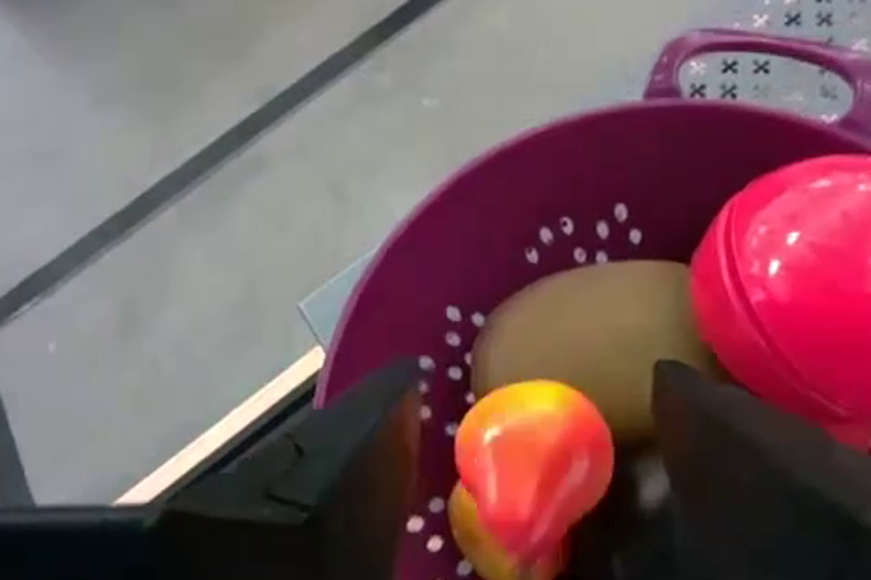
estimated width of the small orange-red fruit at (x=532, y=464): 3.0 centimeters
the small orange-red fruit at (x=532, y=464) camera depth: 11.2 centimeters
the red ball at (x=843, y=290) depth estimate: 10.8 centimeters
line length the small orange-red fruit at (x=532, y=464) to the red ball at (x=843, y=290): 6.4 centimeters
